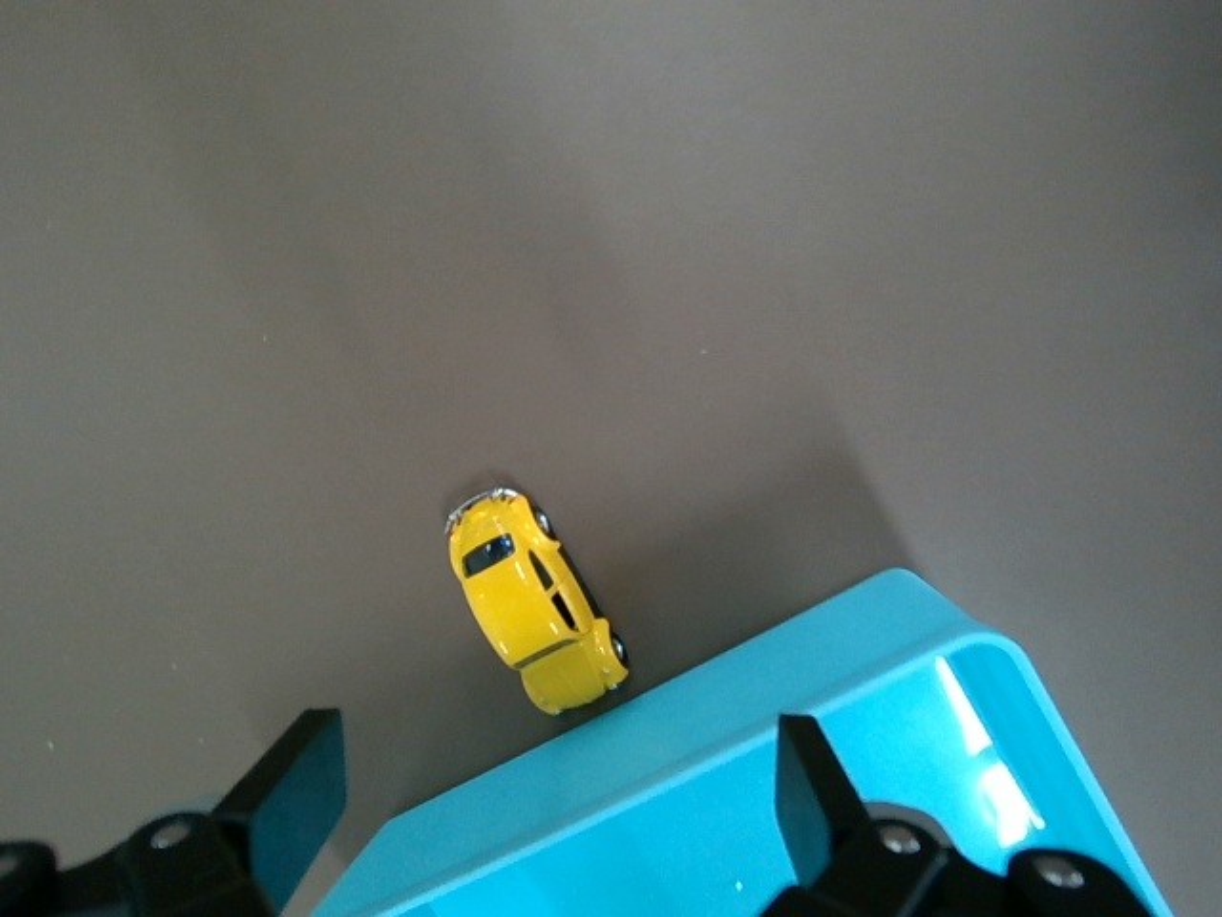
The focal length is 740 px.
To grasp the yellow beetle car seen at (541, 619), the gripper must open about 48 millimetres.
In this image, the depth of the yellow beetle car seen at (541, 619) is roughly 319 millimetres.
The real-world length of the yellow beetle car seen at (541, 619) comes to approximately 109 millimetres.
